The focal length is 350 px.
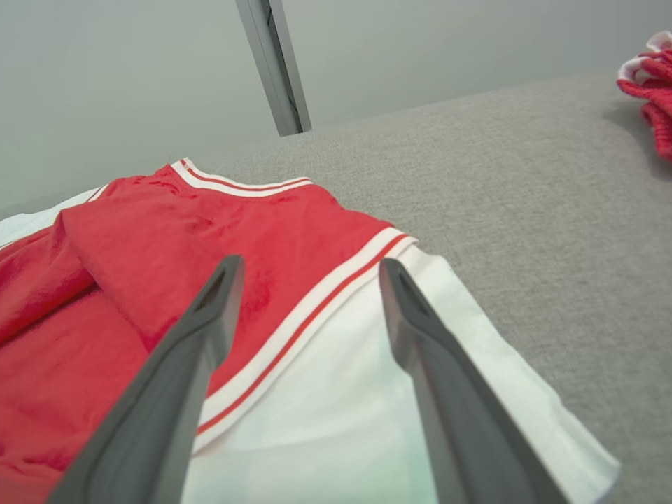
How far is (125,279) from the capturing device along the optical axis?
0.17 meters

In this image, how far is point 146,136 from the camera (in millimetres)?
628

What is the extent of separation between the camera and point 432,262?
163 millimetres

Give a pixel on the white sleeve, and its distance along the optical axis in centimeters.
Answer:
(323,435), 11.9 centimeters

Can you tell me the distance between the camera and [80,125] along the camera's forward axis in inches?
23.99

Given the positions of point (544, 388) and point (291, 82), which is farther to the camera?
point (291, 82)

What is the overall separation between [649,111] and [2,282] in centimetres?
41.4

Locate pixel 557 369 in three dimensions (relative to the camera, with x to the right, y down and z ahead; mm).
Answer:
(77, 41, 123)

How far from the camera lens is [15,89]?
1.834 feet

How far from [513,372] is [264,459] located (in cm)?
9.2

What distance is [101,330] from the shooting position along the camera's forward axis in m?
0.18

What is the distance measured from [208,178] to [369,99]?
1.360 feet

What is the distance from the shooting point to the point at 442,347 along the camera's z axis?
0.247 feet

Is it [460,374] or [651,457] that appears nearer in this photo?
[460,374]

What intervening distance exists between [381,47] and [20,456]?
0.62 meters

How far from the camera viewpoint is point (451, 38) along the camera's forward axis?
1.750 ft

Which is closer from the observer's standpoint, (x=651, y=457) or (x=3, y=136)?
(x=651, y=457)

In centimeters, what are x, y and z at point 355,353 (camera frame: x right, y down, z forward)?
(0.7, 3.9, 13.6)
